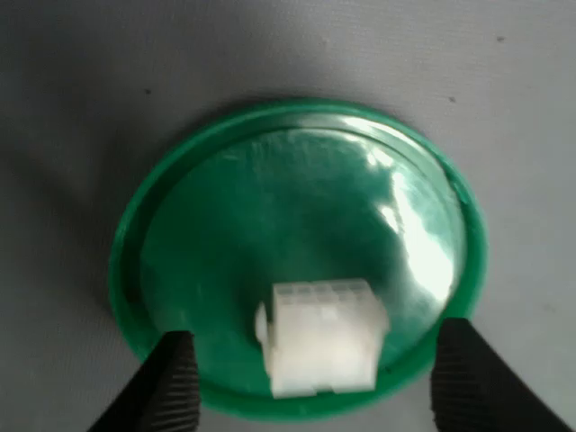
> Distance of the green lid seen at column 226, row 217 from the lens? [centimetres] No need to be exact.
It's about 12 centimetres away.
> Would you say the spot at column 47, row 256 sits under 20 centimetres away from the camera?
yes
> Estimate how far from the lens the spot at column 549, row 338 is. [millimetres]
The depth is 155 millimetres.
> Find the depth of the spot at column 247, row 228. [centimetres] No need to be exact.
Somewhere near 13 centimetres.
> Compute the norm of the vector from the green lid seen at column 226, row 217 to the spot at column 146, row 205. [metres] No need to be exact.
0.02 metres
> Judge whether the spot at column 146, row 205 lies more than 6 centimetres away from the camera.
yes
